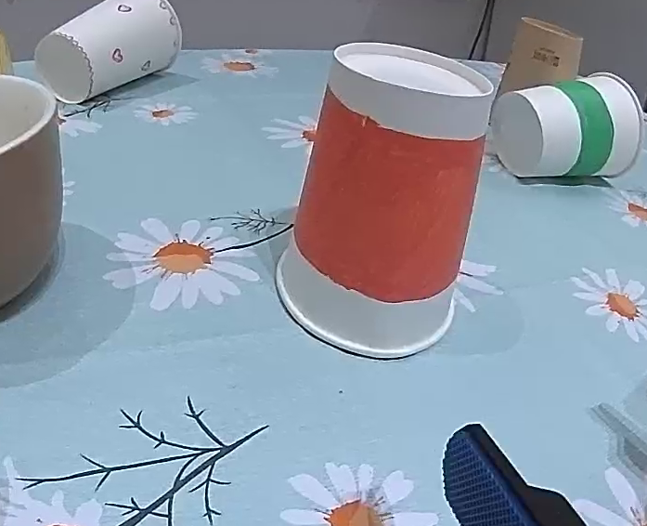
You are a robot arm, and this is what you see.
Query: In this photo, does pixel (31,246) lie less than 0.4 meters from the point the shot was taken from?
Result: Yes
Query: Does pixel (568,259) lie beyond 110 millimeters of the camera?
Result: Yes
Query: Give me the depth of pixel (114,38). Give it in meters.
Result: 0.344
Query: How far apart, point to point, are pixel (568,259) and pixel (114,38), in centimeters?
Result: 30.9
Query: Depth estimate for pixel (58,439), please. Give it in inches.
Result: 5.8
